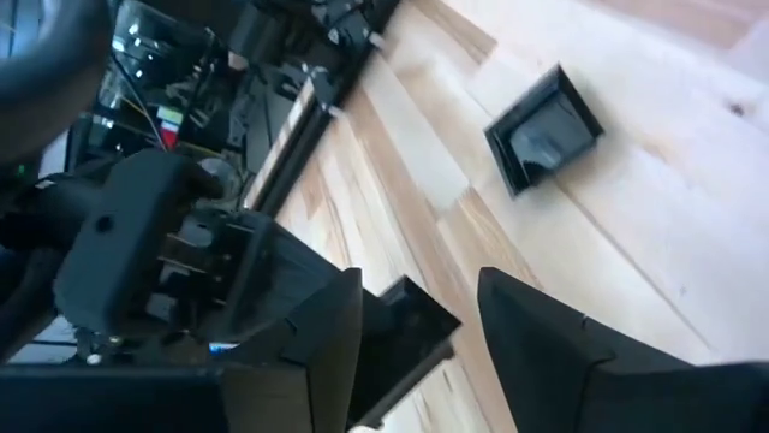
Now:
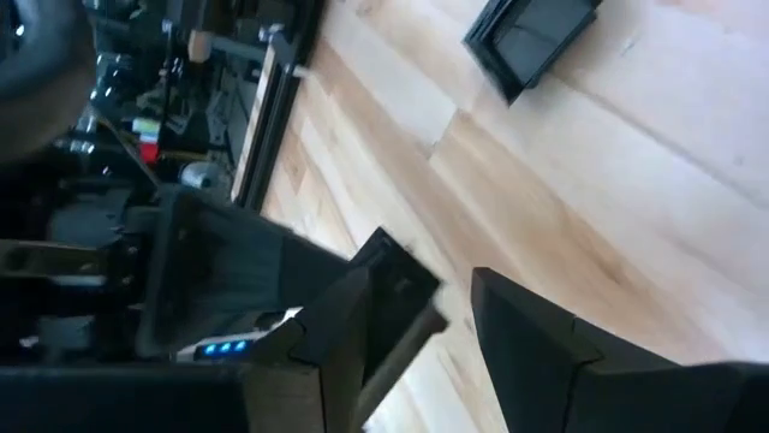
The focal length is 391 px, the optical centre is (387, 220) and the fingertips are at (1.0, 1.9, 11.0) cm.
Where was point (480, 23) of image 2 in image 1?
[501, 119]
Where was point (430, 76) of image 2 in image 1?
[450, 150]
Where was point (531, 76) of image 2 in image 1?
[536, 177]
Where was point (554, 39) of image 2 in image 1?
[559, 152]
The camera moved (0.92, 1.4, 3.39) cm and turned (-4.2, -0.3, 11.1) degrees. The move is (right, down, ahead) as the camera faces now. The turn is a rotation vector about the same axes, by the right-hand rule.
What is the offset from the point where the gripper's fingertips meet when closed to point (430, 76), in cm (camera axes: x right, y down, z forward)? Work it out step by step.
Match in image 1: (450, 150)
Lens distortion: small
With the camera's turn undone = (450, 150) rotated by (4.2, 0.3, -11.1) degrees = (435, 109)
Parallax in y = 109 - 76 = 33 px
Pixels from centre = 109 - 220 = -111 px
Depth = (focal length × move down - pixels from centre × move ahead) / parallax = (391 × 1.4 - (-111) × 3.39) / 33 = (547.4 - (-376.29)) / 33 = 923.69 / 33 = 28.0 cm
Right of the camera = (x - centre x) × depth / focal length = (430 - 387) × 28.0 / 391 = 3.1 cm
Down from the camera = (y - centre y) × depth / focal length = (76 - 220) × 28.0 / 391 = -10.3 cm
From the fingertips = (right, down, depth) - fingertips = (3.1, -10.3, 28.0) - (1.0, 1.9, 11.0) = (2.1, -12.2, 17.0) cm
Between the fingers? no
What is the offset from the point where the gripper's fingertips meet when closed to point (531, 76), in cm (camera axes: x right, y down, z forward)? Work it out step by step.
Match in image 1: (536, 177)
Lens distortion: small
With the camera's turn undone = (536, 177) rotated by (4.2, 0.3, -11.1) degrees = (526, 119)
Parallax in y = 119 - 76 = 43 px
Pixels from centre = 119 - 220 = -101 px
Depth = (focal length × move down - pixels from centre × move ahead) / parallax = (391 × 1.4 - (-101) × 3.39) / 43 = (547.4 - (-342.39)) / 43 = 889.79 / 43 = 20.7 cm
Right of the camera = (x - centre x) × depth / focal length = (531 - 387) × 20.7 / 391 = 7.6 cm
Down from the camera = (y - centre y) × depth / focal length = (76 - 220) × 20.7 / 391 = -7.6 cm
From the fingertips = (right, down, depth) - fingertips = (7.6, -7.6, 20.7) - (1.0, 1.9, 11.0) = (6.6, -9.5, 9.7) cm
Between the fingers? no
